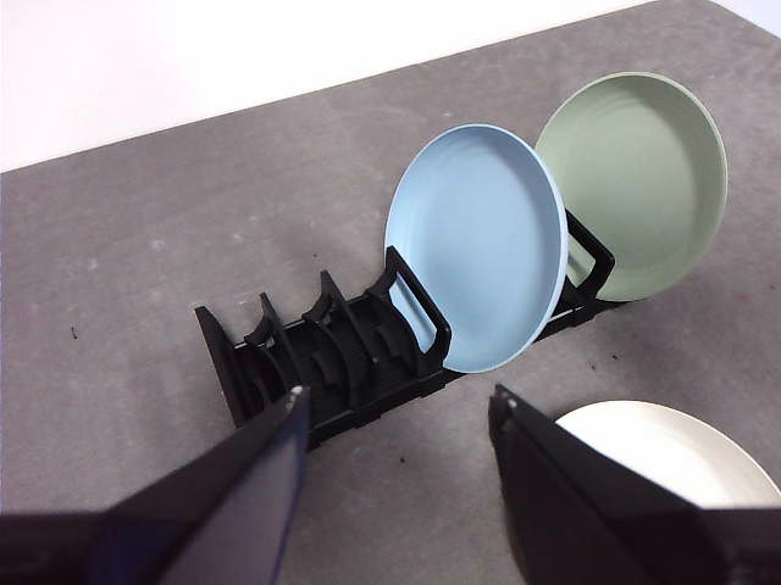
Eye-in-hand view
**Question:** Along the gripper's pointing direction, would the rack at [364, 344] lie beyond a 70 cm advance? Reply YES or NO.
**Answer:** NO

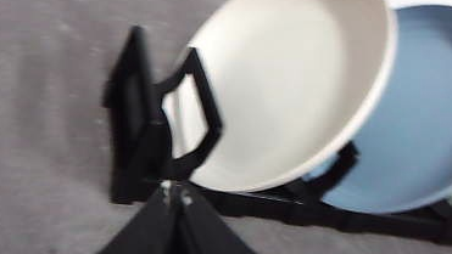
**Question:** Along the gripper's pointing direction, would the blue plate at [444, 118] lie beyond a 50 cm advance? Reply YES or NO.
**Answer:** NO

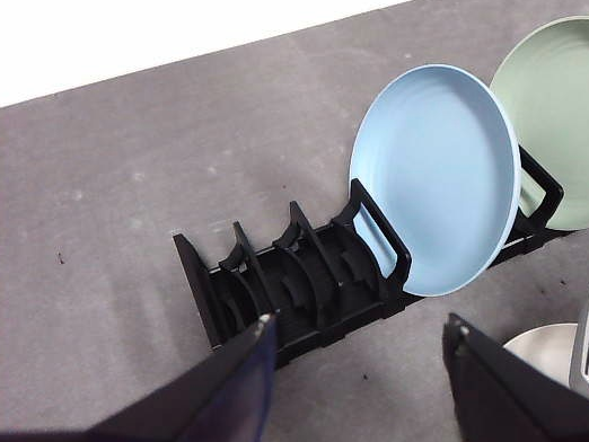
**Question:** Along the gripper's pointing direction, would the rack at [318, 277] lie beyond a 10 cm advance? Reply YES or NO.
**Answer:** YES

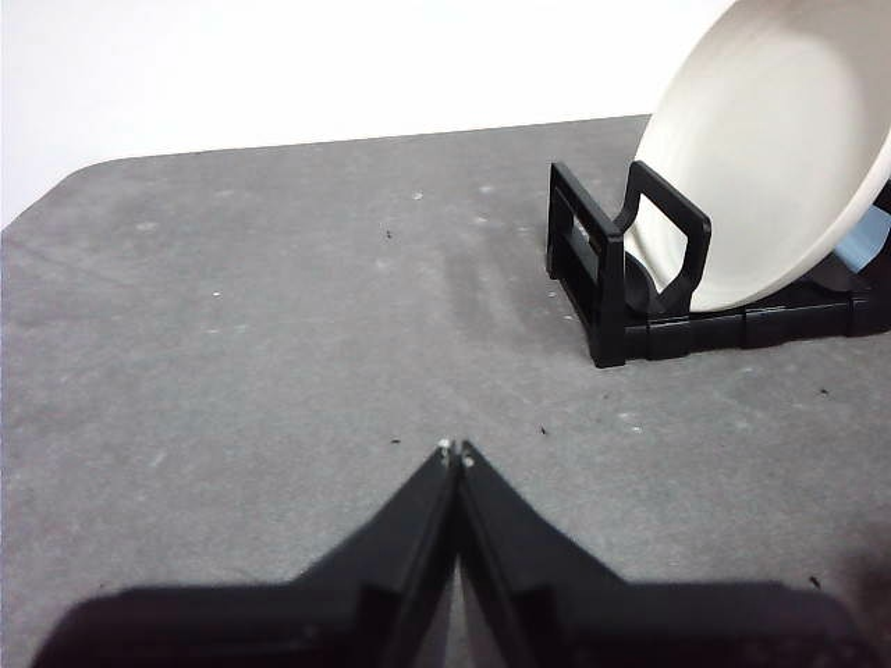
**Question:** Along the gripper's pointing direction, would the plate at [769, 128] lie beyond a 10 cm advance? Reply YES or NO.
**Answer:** YES

